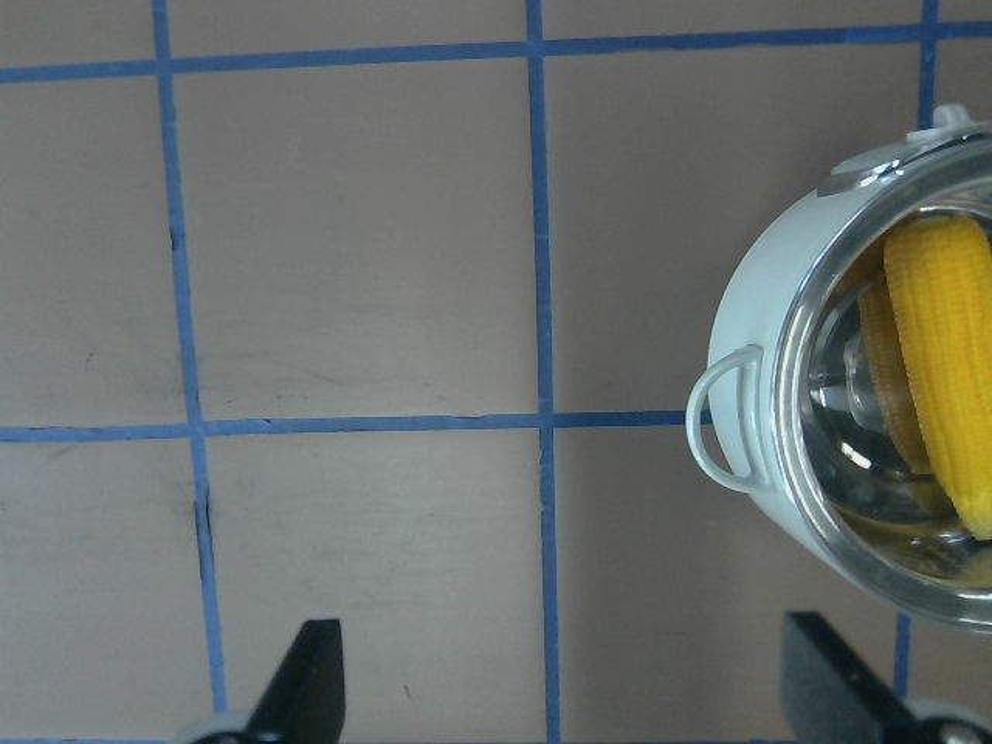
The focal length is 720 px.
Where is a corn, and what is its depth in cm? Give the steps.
Pixel: (938, 259)
Endpoints: (937, 217), (937, 478)
Size in pixels = 478 - 217 = 261 px
Actual size ≈ 14.5 cm
Distance from the camera = focal length · actual size / size in pixels = 720 · 14.5 / 261 = 40.0 cm
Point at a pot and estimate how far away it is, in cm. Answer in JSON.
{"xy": [932, 561], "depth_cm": 39.4}
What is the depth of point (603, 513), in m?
0.49
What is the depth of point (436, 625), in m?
0.50
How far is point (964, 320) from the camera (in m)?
0.37
